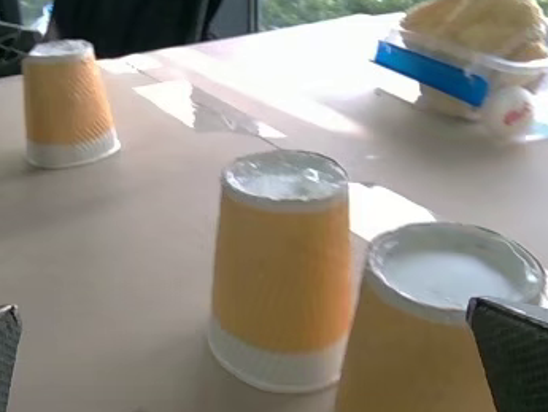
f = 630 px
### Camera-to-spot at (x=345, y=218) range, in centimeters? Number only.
26.3

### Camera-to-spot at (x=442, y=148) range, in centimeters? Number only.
51.4

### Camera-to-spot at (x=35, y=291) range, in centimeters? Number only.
33.0

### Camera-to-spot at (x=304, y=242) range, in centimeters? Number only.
24.9

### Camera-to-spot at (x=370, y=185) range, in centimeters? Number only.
45.6

